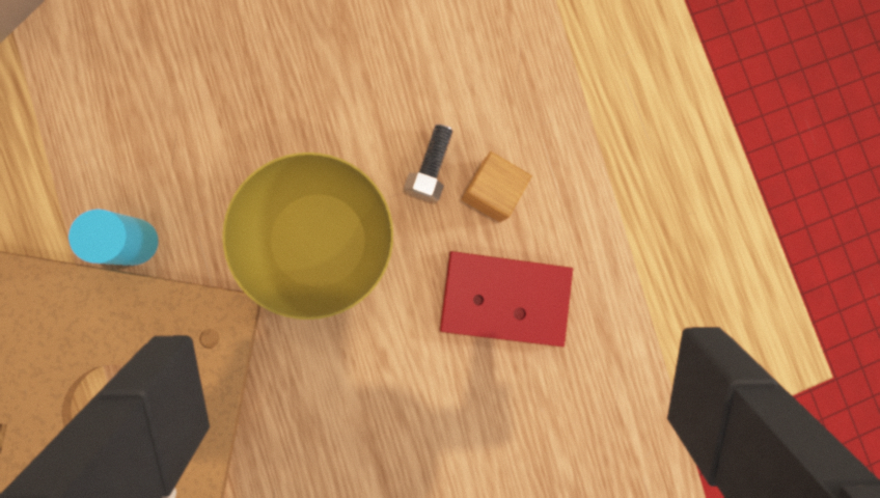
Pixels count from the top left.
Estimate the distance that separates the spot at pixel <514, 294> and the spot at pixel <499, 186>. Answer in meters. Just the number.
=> 0.06
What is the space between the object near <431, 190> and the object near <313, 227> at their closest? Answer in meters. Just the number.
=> 0.02
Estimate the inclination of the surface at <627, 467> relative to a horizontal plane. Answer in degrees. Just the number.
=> 0
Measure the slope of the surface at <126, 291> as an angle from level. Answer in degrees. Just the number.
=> 0
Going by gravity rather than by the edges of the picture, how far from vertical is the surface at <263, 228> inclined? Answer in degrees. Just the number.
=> 44
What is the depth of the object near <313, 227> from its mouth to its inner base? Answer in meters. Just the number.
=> 0.03
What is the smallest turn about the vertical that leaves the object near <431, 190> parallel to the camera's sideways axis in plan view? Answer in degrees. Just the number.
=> 71
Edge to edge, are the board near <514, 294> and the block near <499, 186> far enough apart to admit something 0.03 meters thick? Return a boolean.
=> false
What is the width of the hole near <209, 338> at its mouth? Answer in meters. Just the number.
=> 0.01
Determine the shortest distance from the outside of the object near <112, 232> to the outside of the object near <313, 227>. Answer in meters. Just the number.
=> 0.05
